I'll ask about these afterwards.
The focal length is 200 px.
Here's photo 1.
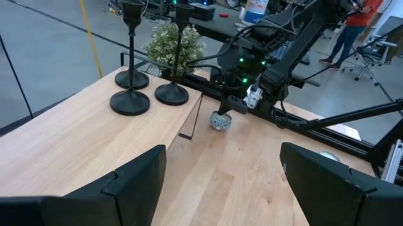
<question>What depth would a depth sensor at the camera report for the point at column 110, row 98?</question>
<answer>about 35.5 cm</answer>
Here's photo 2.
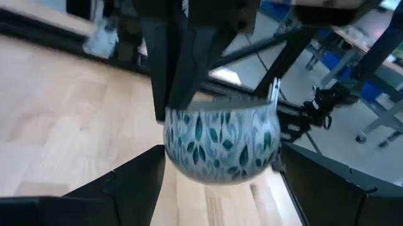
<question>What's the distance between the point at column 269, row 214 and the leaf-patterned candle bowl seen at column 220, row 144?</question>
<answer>about 32.0 cm</answer>
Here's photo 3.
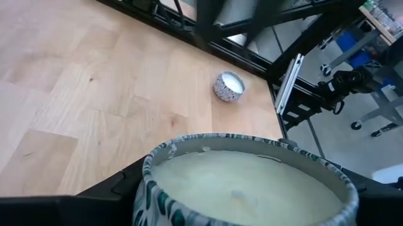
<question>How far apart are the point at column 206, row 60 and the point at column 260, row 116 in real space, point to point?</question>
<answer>about 17.5 cm</answer>
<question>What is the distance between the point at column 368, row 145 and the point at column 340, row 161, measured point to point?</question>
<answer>about 107.9 cm</answer>
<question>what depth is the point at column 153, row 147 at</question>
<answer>about 27.8 cm</answer>
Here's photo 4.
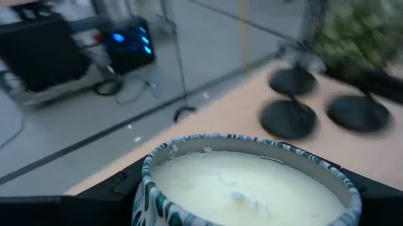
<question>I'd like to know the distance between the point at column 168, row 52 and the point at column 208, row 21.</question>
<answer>about 110.6 cm</answer>
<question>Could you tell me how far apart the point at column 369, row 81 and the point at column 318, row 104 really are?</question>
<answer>about 35.9 cm</answer>
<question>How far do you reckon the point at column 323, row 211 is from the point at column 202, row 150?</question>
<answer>about 5.8 cm</answer>
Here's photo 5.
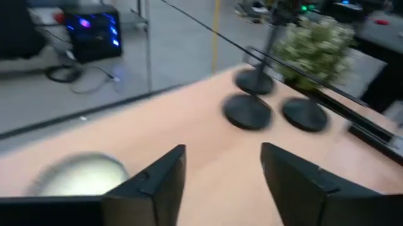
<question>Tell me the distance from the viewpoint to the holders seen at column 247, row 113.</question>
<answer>about 25.1 cm</answer>
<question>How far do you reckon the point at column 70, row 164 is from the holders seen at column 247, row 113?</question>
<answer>about 18.7 cm</answer>
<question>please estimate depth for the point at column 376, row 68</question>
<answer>about 72.5 cm</answer>
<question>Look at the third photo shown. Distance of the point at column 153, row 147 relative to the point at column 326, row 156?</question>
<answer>about 241.9 cm</answer>
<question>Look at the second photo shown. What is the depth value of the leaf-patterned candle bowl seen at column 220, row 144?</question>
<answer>about 8.5 cm</answer>
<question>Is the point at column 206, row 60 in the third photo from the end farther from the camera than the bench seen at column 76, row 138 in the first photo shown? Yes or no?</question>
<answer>yes</answer>
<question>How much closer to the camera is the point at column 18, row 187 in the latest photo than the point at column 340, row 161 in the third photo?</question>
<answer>212.5 cm</answer>
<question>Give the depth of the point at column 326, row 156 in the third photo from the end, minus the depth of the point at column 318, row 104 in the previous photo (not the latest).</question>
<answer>193.5 cm</answer>
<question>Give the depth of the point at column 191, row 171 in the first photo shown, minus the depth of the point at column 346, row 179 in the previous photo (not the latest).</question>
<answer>39.2 cm</answer>
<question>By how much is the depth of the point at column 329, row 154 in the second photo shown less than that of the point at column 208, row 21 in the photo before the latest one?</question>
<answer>86.2 cm</answer>
